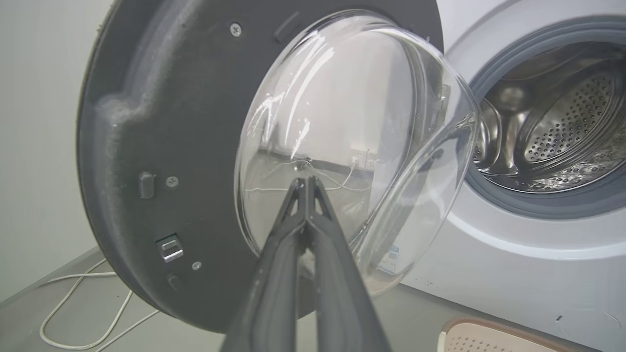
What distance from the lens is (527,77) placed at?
0.65 meters

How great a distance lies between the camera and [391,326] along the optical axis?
0.58m

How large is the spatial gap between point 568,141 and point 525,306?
480mm

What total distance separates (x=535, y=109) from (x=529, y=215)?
405 mm

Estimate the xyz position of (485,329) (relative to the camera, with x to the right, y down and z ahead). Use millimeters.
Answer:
(326, 302, 432)

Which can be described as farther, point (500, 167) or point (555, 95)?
point (500, 167)

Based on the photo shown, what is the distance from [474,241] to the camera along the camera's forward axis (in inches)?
20.11

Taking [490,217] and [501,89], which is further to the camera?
[501,89]

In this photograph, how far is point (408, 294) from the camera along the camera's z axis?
2.135 ft

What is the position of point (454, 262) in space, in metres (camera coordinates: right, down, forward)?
(0.334, 0.219, 0.553)

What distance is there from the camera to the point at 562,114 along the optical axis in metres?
0.64

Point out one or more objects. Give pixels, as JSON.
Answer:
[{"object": "white cable", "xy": [54, 311]}, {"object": "pale wall", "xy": [39, 122]}]

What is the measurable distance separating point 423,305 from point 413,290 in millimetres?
46

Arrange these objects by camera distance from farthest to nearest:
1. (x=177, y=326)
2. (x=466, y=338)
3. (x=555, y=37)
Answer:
(x=177, y=326) > (x=466, y=338) > (x=555, y=37)

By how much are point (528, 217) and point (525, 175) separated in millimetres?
374

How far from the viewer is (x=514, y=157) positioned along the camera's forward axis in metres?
0.75

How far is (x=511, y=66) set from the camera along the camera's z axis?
1.266ft

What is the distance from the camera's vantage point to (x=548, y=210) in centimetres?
43.8
